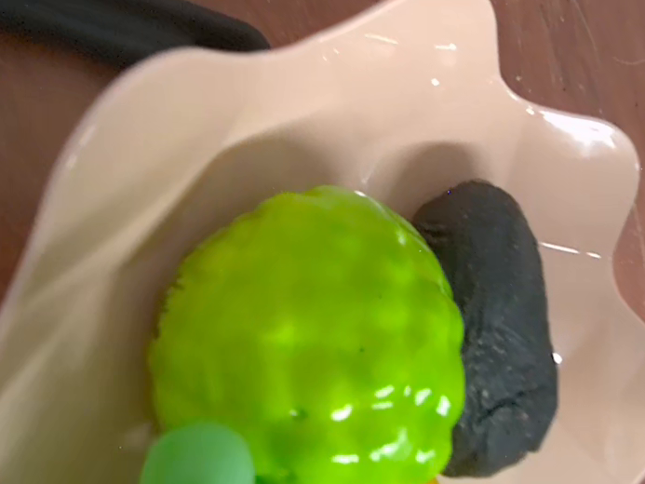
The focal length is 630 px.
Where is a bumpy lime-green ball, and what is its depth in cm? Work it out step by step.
Position in the image: (309, 328)
Edge pixels: (191, 254), (450, 447)
Size in pixels = √((450 - 191)² + (447 - 254)²) = 323 px
True size ≈ 7.1 cm
Distance = focal length · true size / size in pixels = 630 · 7.1 / 323 = 13.8 cm
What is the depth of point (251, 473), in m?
0.112
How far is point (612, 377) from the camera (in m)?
0.249
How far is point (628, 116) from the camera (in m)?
0.375
